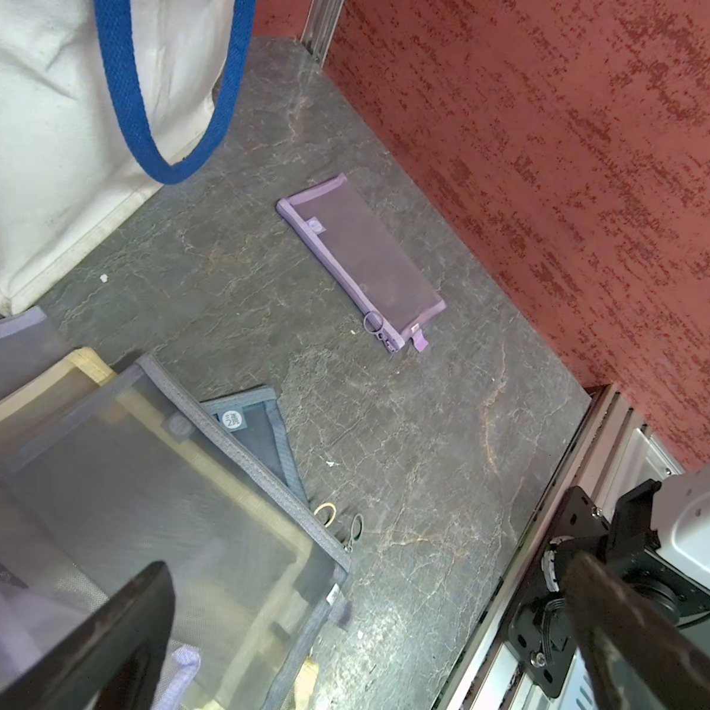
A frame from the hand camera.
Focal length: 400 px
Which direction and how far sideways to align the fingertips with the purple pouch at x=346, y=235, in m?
left: 0.031m
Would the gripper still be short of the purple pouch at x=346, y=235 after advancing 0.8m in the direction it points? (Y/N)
N
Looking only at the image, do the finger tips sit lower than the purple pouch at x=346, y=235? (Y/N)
Y
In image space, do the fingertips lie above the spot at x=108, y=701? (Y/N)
Y
